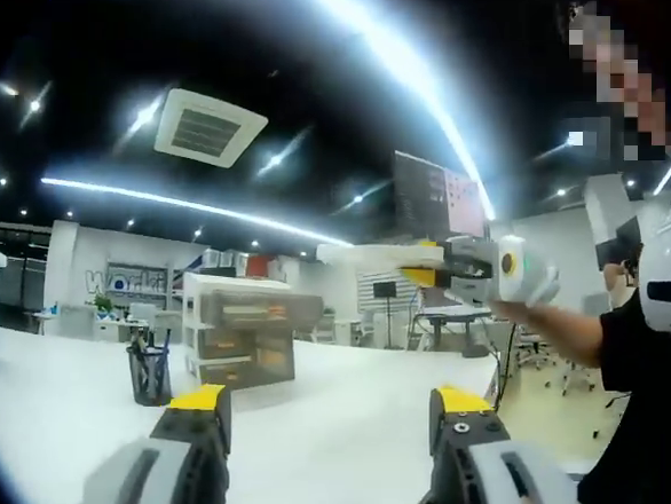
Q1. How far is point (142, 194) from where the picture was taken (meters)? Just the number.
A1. 2.64

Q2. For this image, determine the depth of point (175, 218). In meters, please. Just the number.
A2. 4.01

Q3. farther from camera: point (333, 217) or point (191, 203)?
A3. point (333, 217)

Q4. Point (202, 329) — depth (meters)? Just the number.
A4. 0.38

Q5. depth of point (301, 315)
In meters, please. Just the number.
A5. 0.44

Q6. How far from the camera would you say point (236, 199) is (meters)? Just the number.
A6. 3.73

